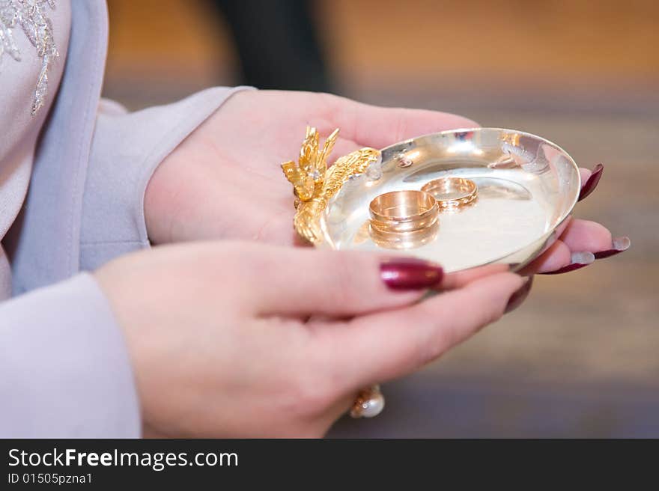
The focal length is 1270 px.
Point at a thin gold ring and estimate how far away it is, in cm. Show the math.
Pixel: (403, 211)
Endpoints: (371, 213), (438, 208)
Apparent span = √((438 − 371)² + (213 − 208)²) = 67 px
Actual span ≈ 2.1 cm
Distance from the camera = focal length × actual span ÷ apparent span = 1270 × 2.1 ÷ 67 = 39.8 cm
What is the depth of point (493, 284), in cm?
32.6
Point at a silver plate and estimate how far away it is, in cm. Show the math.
Pixel: (481, 227)
Endpoints: (323, 213), (579, 186)
Apparent span = √((579 − 323)² + (213 − 186)²) = 257 px
Actual span ≈ 8.0 cm
Distance from the camera = focal length × actual span ÷ apparent span = 1270 × 8.0 ÷ 257 = 39.5 cm
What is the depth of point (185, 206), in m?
0.397
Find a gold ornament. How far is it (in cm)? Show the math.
Pixel: (320, 179)
Endpoints: (295, 230), (337, 129)
Apparent span = √((337 − 295)² + (230 − 129)²) = 109 px
Actual span ≈ 3.3 cm
Distance from the camera = focal length × actual span ÷ apparent span = 1270 × 3.3 ÷ 109 = 38.4 cm
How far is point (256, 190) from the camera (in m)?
0.403
